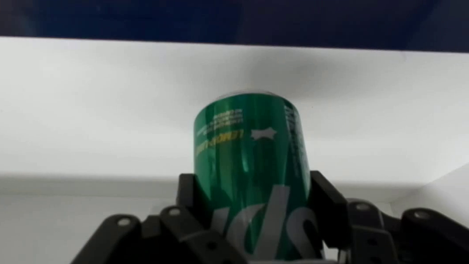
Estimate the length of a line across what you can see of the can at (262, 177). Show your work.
Actual span ≈ 5.2 cm
Edge pixels: (197, 186), (309, 171)
Span in the image = √((309 − 197)² + (186 − 171)²) = 113 px
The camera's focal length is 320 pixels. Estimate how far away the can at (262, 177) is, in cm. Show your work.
Distance from the camera = focal length × actual span / span in the image = 320 × 5.2 / 113 = 14.7 cm
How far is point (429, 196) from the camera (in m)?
0.44
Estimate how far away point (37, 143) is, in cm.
34.7
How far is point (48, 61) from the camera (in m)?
0.24
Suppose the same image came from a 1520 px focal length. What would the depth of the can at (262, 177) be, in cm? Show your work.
Distance from the camera = focal length × actual span / span in the image = 1520 × 5.2 / 113 = 69.9 cm
